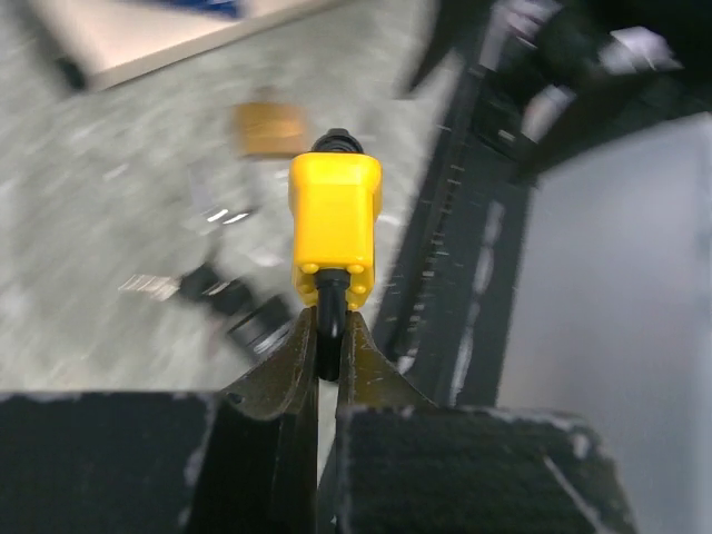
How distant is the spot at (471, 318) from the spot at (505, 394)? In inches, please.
~3.4 in
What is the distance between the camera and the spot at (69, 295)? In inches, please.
~12.4 in
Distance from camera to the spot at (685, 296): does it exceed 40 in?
No
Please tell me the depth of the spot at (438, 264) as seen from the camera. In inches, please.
~18.3 in
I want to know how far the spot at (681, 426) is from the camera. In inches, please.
~22.5 in
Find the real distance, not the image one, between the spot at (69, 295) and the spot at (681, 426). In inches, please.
~28.3 in
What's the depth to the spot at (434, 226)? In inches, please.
~18.9 in
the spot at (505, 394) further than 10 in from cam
Yes
